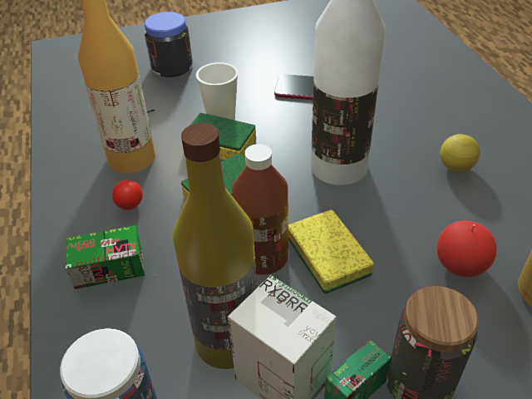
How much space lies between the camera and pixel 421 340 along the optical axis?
51.2 cm

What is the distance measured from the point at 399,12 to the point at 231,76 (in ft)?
1.655

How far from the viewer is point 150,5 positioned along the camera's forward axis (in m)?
2.928

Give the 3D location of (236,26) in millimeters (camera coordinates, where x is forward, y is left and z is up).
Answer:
(1225, 63, 373)

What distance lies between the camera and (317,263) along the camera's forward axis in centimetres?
71.3

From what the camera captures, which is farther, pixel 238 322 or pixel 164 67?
pixel 164 67

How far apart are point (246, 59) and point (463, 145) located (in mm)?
483

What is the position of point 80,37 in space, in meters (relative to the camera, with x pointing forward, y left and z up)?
(1.206, 0.394, 0.343)

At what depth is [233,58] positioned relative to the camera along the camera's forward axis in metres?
1.127

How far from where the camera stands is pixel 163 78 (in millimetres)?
1081

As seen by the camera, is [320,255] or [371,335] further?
[320,255]

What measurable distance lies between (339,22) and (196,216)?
13.19 inches

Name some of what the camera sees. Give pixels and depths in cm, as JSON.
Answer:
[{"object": "ball", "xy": [127, 194], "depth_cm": 79.8}, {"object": "jar", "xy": [168, 44], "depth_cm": 103.0}]

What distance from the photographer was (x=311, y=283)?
28.41 inches

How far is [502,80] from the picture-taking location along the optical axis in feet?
3.429

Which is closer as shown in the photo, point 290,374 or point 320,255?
point 290,374

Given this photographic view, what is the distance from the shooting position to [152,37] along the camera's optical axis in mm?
1031

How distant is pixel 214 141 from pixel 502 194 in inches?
21.26
